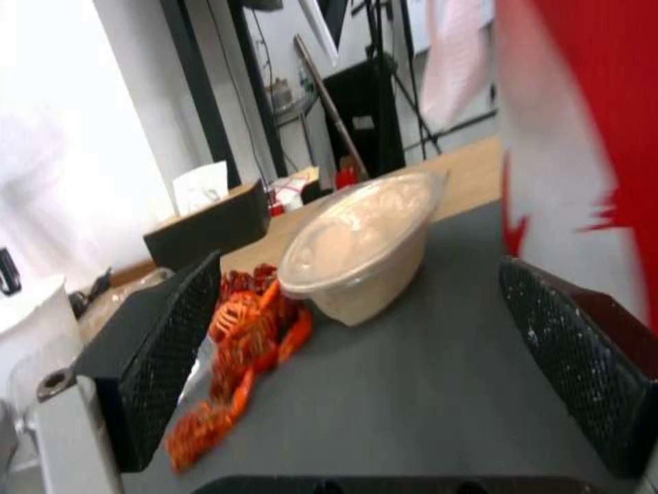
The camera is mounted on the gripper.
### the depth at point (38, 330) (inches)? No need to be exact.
18 in

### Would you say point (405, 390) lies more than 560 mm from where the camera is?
no

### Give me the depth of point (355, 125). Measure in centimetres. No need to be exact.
264 cm

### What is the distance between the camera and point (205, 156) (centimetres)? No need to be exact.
92 cm

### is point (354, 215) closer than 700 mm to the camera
yes

